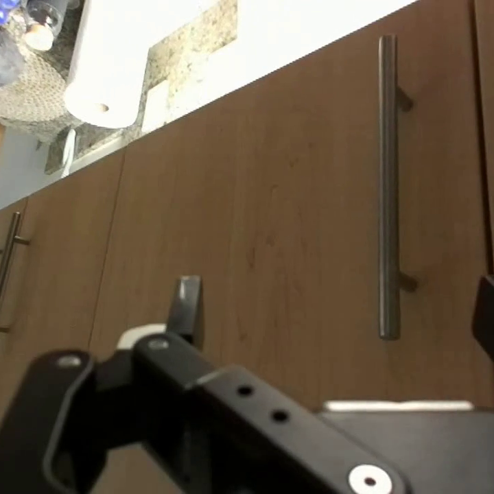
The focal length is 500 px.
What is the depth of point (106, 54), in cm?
108.3
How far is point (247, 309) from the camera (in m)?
0.39
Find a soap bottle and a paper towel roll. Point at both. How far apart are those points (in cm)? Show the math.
Soap bottle: pixel (36, 40), depth: about 99.8 cm
Paper towel roll: pixel (110, 55), depth: about 108.5 cm
Offset across the image: about 12.1 cm
Depth offset = 108.5 - 99.8 = 8.7 cm
Total distance = sqrt(offset across the image^2 + depth offset^2) = sqrt(12.1^2 + 8.7^2) = 14.9 cm
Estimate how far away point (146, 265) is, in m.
0.51
